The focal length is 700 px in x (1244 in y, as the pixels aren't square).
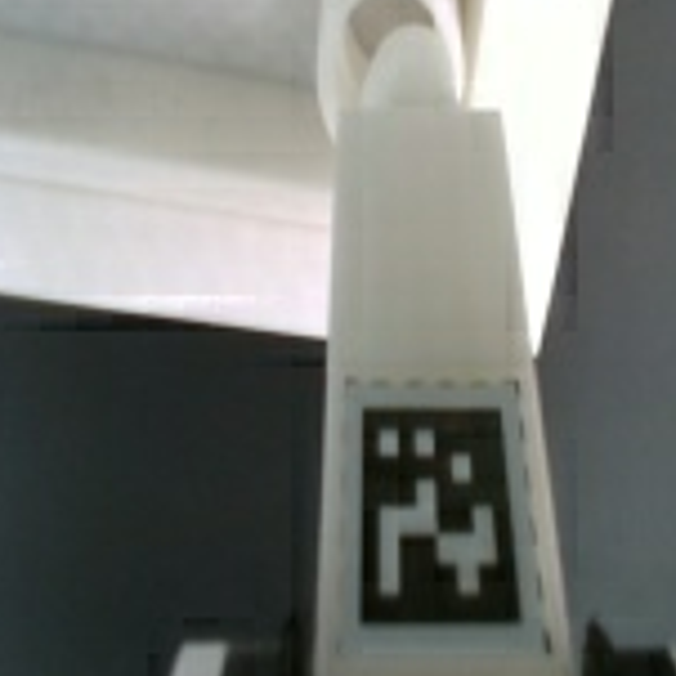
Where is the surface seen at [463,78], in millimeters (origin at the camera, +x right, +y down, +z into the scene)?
(29, -34, 162)

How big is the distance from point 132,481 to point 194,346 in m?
0.045

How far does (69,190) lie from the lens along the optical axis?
17.7 centimetres

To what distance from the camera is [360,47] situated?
177mm

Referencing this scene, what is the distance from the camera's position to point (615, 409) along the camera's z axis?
22.9 centimetres

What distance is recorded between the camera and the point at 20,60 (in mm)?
185

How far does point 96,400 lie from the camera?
240mm

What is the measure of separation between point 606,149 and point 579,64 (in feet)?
0.149

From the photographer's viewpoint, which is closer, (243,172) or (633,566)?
(243,172)

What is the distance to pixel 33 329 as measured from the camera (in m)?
0.229

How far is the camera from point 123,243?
0.596 feet

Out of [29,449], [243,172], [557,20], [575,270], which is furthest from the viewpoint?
[29,449]

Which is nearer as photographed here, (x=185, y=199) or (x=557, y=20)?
(x=557, y=20)

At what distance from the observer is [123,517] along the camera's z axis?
26.1 centimetres

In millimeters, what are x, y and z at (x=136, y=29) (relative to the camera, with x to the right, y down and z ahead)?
(-51, -44, 186)

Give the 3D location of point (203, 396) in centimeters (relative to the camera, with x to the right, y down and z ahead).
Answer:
(-4.4, 1.1, 23.7)

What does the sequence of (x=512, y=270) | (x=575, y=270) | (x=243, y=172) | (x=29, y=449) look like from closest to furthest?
(x=512, y=270), (x=243, y=172), (x=575, y=270), (x=29, y=449)

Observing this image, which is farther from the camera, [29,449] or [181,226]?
[29,449]

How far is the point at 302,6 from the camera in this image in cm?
18.1

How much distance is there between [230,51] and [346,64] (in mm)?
35

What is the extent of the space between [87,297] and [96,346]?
0.146ft

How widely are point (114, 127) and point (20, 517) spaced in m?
0.122

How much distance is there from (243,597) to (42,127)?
137 millimetres
